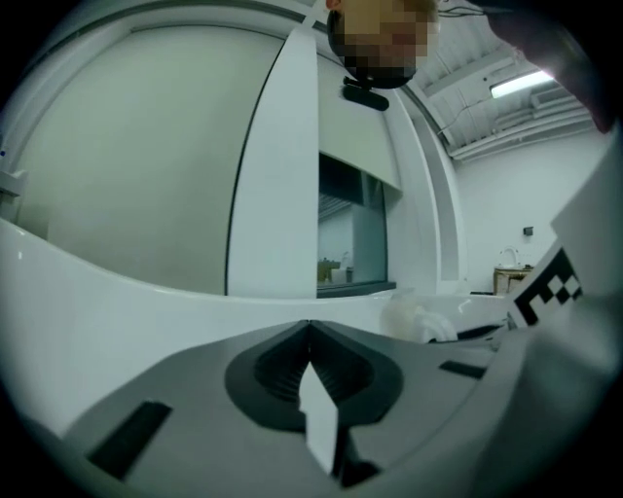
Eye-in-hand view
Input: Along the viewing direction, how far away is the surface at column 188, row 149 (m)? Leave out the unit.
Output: 0.405
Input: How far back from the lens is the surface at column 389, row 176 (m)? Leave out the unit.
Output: 0.881
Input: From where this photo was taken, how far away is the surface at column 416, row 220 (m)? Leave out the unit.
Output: 0.876
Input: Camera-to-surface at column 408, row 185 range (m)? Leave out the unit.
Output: 0.908
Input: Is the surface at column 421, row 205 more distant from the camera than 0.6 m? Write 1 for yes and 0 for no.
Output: 1
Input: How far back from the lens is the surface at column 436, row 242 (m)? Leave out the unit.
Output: 0.767
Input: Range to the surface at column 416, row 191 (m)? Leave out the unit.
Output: 0.867
